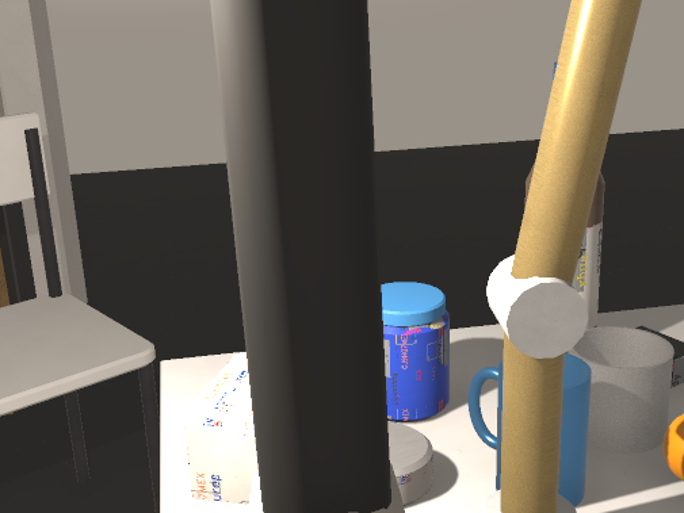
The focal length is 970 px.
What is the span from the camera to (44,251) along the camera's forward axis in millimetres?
2048

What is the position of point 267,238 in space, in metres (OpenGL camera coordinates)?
(-0.035, 0.008, -0.464)

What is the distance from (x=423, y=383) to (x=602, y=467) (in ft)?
0.559

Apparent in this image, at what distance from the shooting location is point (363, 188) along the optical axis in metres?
0.468

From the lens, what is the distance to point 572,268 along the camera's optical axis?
0.616 metres

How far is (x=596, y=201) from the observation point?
36.35 inches

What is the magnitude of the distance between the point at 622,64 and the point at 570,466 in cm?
31.6

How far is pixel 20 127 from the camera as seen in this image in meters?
1.961

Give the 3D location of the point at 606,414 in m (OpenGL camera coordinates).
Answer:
(0.223, -0.134, -0.813)

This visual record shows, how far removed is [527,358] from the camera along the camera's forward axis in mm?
631

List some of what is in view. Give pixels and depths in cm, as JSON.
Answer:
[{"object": "mug", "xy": [626, 391], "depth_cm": 80.1}]

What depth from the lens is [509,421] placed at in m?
0.654

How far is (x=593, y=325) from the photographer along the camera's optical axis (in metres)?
0.972
